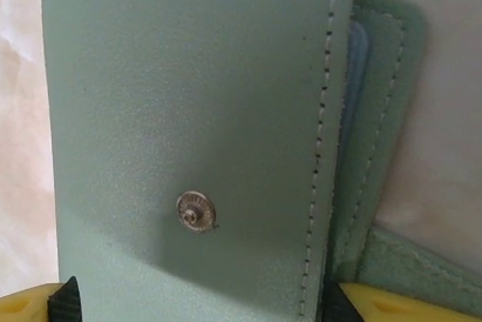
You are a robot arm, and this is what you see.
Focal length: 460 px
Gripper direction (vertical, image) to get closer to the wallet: up.
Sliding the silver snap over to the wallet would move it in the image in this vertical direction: up.
